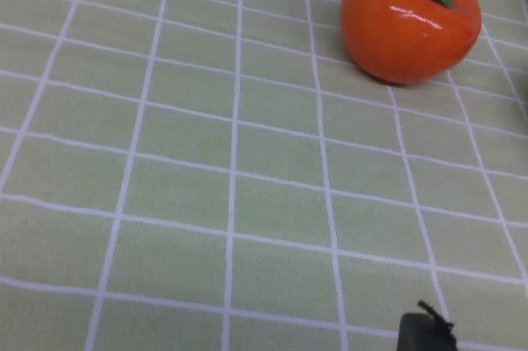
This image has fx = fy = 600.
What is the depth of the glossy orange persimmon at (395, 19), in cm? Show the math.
Physical span ~ 8.1 cm
Endpoints: (341, 4), (476, 42)
Span in the image = sqrt((476 - 341)**2 + (42 - 4)**2) = 140 px
Depth = focal length * physical span / span in the image = 600 * 8.1 / 140 = 34.7 cm
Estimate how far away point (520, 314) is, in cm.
26.4
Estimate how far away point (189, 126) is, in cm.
29.2
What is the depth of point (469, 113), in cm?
37.1
